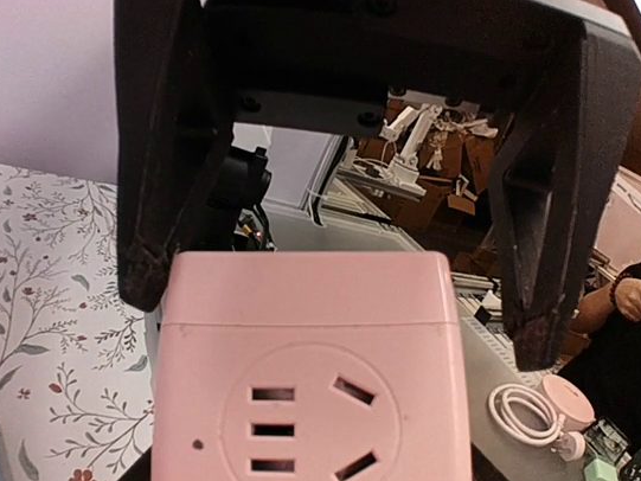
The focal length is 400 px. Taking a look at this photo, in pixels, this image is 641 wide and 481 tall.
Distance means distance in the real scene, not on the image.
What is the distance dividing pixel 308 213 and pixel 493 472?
0.74 meters

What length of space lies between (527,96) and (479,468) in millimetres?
98

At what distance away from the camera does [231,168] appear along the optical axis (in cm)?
44.1

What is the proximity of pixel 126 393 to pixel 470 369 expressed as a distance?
43.4 cm

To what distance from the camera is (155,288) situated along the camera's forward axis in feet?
0.28

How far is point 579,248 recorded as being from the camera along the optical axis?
0.07 metres

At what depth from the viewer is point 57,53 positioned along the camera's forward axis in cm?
47.6

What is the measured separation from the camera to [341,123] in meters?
0.13

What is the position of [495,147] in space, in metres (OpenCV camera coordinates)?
(1.857, -0.979, 3.930)

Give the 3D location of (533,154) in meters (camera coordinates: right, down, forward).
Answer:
(0.060, -0.024, 0.102)

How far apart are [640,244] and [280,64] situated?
328.1 centimetres

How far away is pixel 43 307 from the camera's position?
30.1 centimetres

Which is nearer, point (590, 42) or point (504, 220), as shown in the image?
point (590, 42)

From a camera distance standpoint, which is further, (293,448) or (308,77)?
(308,77)

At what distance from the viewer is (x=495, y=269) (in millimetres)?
2982

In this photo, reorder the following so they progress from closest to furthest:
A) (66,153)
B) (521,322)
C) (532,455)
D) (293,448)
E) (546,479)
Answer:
(293,448), (521,322), (546,479), (532,455), (66,153)

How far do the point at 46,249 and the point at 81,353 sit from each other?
0.514 ft

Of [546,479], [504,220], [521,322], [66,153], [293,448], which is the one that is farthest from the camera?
[66,153]

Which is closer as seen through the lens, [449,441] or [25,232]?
[449,441]

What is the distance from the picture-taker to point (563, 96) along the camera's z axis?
3.10 inches

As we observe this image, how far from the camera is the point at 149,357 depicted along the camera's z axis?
31.7 centimetres

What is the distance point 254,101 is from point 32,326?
29.3cm

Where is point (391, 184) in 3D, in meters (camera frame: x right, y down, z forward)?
(0.235, -0.186, 1.314)
